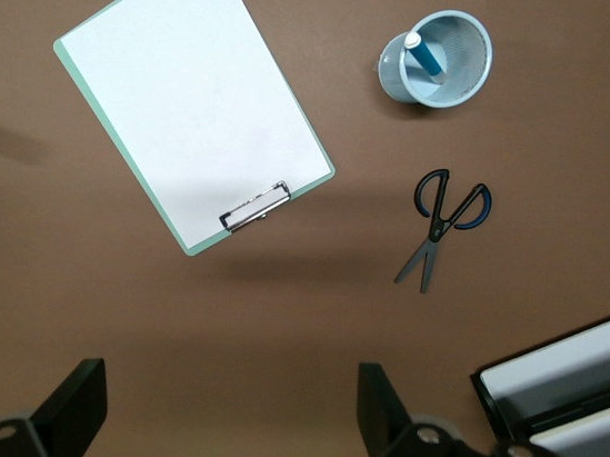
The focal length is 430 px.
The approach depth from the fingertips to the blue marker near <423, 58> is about 0.292 meters.
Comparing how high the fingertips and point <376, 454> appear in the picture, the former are higher.
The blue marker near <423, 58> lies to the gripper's right.
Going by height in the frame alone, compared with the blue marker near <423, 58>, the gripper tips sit lower.
